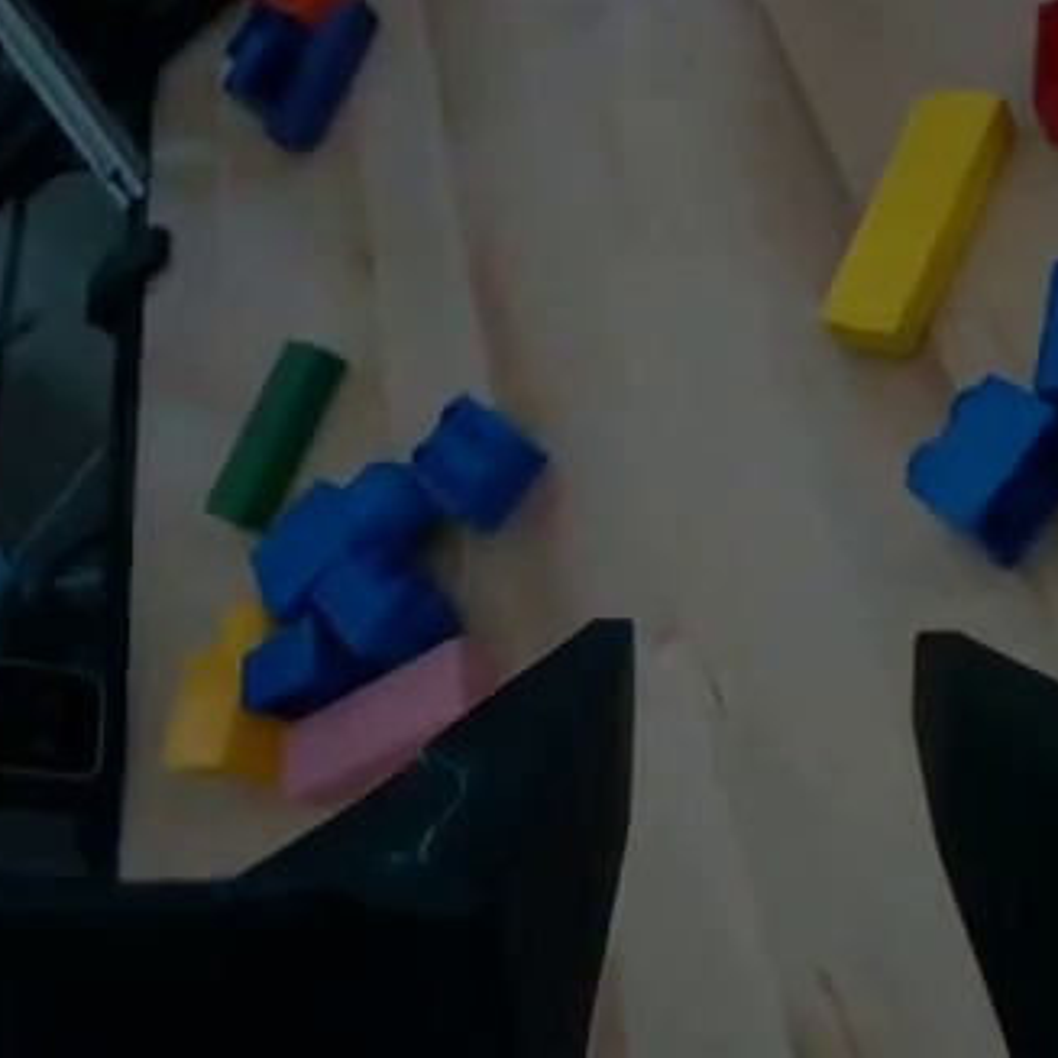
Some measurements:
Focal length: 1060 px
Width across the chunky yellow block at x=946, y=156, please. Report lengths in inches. 1.1in
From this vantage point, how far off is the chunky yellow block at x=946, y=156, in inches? 11.1in
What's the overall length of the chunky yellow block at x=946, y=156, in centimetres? 7.6cm
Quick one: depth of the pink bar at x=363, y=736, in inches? 12.6in
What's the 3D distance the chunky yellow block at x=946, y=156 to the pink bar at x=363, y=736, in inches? 9.4in
